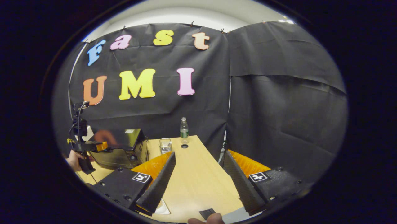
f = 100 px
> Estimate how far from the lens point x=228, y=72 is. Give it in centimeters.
Roughly 97.9 centimeters
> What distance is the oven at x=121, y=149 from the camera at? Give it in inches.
Roughly 12.2 inches
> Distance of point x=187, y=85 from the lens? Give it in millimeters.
Roughly 918 millimeters
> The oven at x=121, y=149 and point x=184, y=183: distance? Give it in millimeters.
Roughly 343 millimeters
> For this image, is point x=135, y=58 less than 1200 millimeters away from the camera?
Yes
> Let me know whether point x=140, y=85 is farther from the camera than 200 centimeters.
No
